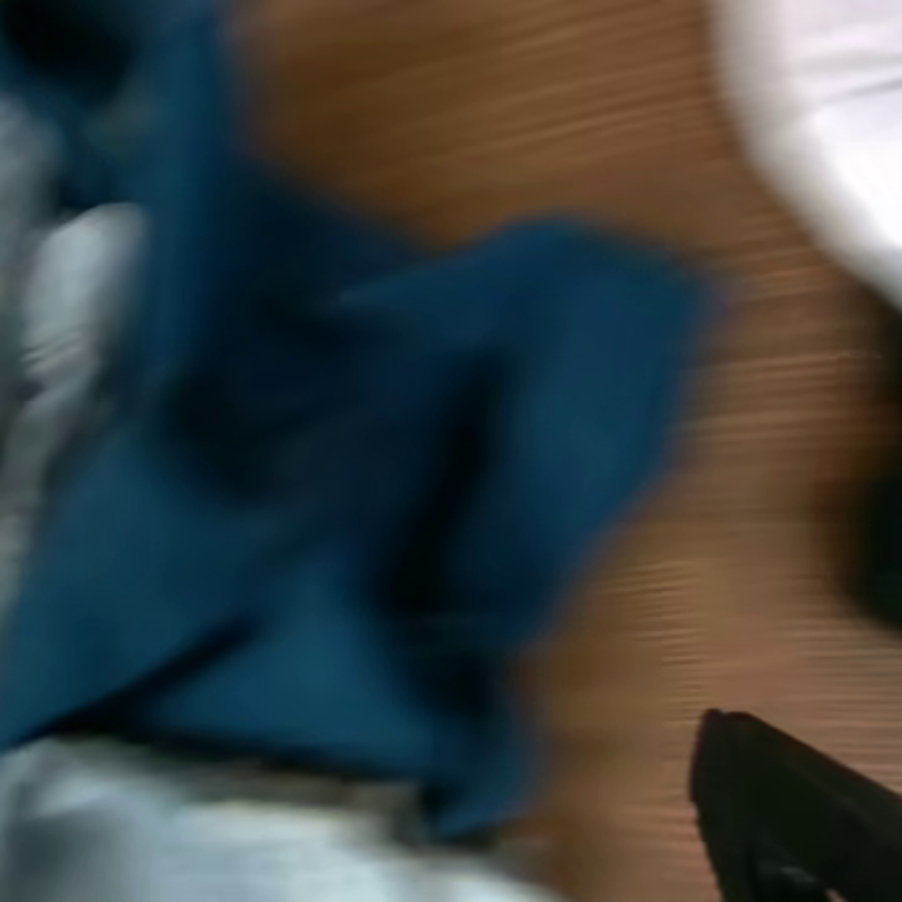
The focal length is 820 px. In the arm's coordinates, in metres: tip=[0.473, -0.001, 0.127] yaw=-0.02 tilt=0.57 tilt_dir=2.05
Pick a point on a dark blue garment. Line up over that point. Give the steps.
Dark blue garment: pixel (377, 452)
Going straight down, the gripper lands at: (476, 607)
Error right in the image ≈ -0.023 m
Error up in the image ≈ 0.041 m
Image right, in the arm's axes = (cos(yaw), sin(yaw)) = (cos(-0.02), sin(-0.02)) = (1.000, -0.020)
Image up, in the arm's axes = (-sin(yaw), cos(yaw)) = (0.020, 1.000)
Move = error right · image right + error up · image up = -0.023 · (1.000, -0.020) + 0.041 · (0.020, 1.000) = (-0.022, 0.041) m
New position = tip + move = (0.473, -0.001) + (-0.022, 0.041) = (0.451, 0.040) m
Distance to move = √((-0.022)² + 0.041²) = 0.047 m
Already lined up (within 0.02 m)? 0.047 ≥ 0.02, so no
